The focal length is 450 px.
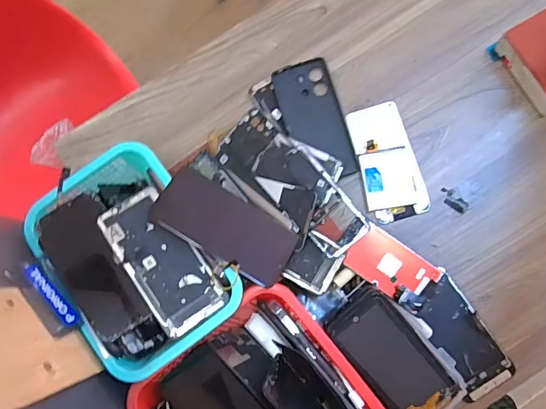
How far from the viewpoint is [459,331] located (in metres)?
0.545

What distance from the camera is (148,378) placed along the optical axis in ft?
1.563

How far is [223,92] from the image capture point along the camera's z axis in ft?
2.046

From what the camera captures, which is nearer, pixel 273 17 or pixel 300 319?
pixel 300 319

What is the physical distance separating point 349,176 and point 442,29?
0.249 m

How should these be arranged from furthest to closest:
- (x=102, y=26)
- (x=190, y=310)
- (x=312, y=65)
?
(x=102, y=26)
(x=312, y=65)
(x=190, y=310)

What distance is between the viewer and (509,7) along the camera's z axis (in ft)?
2.059

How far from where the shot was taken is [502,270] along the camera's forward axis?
1.834 feet

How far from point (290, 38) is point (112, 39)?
1.084 meters

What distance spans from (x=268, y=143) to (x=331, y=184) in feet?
0.304

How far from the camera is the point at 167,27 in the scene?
148.8 cm

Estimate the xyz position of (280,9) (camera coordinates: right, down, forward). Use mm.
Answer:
(10, -272, 639)

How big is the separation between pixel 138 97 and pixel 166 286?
0.974 feet

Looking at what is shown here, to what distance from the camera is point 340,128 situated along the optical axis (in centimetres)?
59.7

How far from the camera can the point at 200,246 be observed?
0.486 meters

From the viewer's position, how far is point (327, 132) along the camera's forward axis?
0.595 meters

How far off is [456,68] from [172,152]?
1.307 feet

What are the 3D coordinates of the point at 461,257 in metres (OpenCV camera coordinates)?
(0.239, 0.067, 0.564)

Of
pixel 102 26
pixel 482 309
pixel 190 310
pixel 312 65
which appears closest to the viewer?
pixel 190 310

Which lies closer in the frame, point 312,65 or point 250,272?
point 250,272

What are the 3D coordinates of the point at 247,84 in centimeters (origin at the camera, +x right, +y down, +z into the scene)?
(-3.5, -16.3, 62.2)

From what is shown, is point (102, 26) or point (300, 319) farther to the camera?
point (102, 26)

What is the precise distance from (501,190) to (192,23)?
119.7 cm
